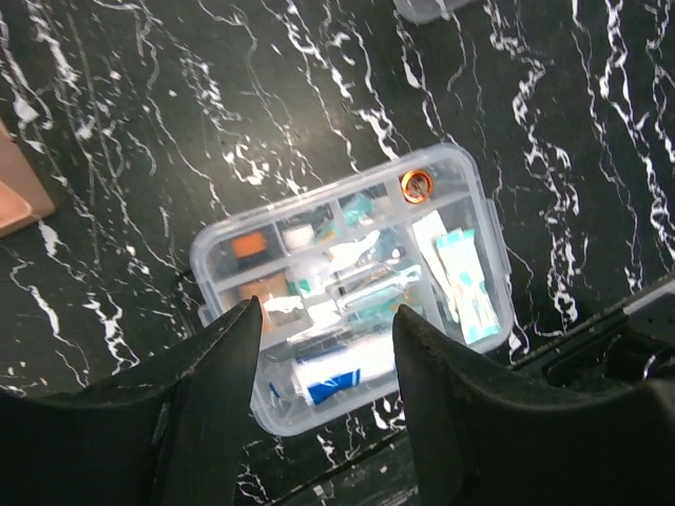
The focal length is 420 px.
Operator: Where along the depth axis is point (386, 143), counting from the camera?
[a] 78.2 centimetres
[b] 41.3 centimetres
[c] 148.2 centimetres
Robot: b
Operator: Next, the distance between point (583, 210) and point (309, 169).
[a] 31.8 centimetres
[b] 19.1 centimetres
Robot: a
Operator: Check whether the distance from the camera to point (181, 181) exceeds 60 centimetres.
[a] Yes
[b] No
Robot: b
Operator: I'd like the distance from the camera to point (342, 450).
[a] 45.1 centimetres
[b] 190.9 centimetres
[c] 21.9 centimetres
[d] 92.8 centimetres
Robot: a
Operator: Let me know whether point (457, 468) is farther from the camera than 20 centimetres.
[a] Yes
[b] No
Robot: b
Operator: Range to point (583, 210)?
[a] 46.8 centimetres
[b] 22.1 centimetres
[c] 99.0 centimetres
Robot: a
